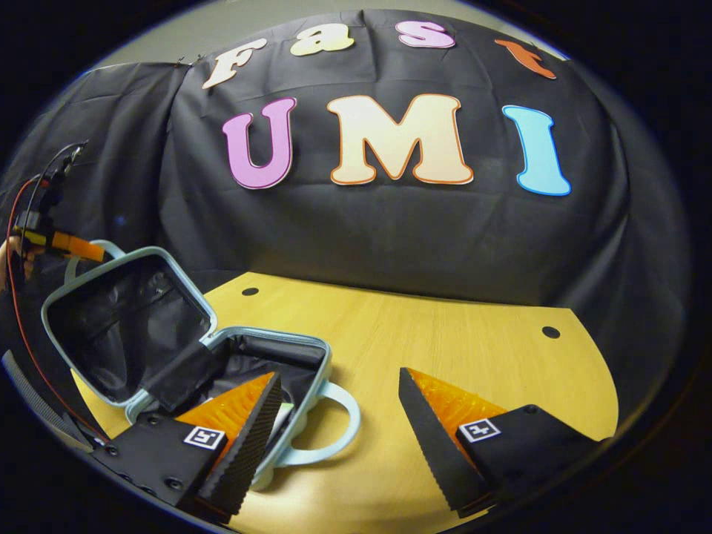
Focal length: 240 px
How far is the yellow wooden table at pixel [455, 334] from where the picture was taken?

0.473 m

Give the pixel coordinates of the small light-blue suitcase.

[314, 357]

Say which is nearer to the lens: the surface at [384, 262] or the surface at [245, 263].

the surface at [384, 262]

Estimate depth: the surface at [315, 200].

0.597 m

